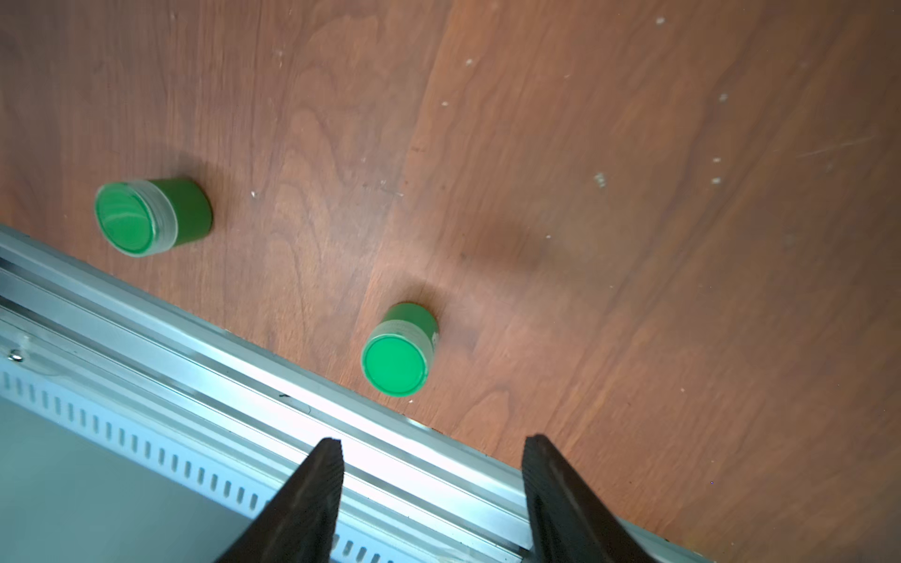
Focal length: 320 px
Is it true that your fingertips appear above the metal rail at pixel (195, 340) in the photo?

no

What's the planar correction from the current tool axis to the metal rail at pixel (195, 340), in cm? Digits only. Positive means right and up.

-15.7, -3.6

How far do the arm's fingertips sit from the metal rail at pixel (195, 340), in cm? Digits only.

18.9

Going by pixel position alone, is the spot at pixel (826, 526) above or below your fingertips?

below

